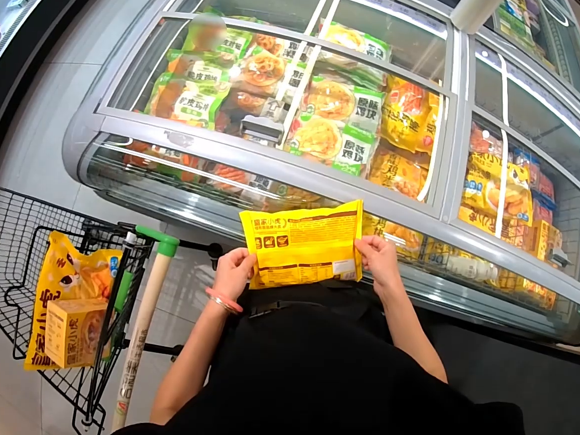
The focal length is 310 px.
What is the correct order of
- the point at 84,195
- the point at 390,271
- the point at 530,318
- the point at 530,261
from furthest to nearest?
the point at 84,195, the point at 530,318, the point at 530,261, the point at 390,271

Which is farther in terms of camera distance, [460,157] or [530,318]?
[530,318]

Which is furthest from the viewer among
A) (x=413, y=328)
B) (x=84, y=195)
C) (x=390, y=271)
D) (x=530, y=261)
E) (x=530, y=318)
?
(x=84, y=195)

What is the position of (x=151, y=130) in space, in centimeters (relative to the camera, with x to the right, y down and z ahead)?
(-27.5, -17.9, 55.3)

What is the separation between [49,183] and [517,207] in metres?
2.323

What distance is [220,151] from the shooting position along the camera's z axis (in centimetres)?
55.7

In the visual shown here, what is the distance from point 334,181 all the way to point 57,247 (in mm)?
602

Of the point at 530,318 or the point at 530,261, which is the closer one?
the point at 530,261

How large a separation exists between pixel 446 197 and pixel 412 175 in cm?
45.6

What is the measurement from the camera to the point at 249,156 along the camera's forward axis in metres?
0.560

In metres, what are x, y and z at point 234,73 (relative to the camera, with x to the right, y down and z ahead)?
(-0.576, -1.540, 2.967)

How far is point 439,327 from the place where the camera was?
97.8cm

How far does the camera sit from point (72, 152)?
0.591m

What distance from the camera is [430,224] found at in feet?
1.871

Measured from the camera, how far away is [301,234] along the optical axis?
524 millimetres

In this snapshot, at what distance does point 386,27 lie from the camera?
1.079m

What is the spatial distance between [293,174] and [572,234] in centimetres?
121.9

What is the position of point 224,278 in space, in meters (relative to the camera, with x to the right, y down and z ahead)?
(-0.104, 0.097, 0.475)

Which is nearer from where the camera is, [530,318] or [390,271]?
[390,271]

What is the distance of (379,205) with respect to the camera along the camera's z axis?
57.2 cm

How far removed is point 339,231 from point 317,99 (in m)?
0.501

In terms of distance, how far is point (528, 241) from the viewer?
3.099 ft

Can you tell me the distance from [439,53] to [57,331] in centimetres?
129.8
